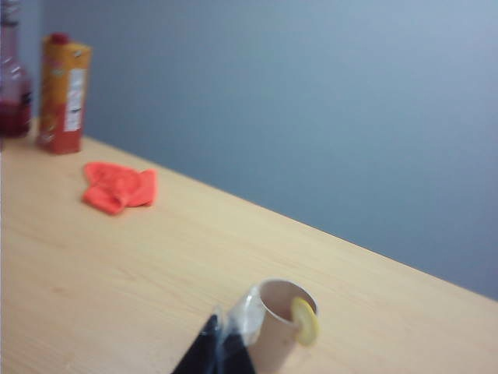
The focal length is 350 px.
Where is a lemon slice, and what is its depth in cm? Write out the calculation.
Position in the image: (304, 319)
Endpoints: (302, 298), (309, 346)
Size in the image = √((309 − 302)² + (346 − 298)²) = 49 px
Physical size ≈ 5.2 cm
Distance = focal length × physical size ÷ size in the image = 350 × 5.2 ÷ 49 = 37.1 cm
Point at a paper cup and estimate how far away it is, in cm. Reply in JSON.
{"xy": [274, 331], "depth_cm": 40.0}
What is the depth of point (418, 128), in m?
1.306
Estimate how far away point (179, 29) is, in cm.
139.8
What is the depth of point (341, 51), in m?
1.271
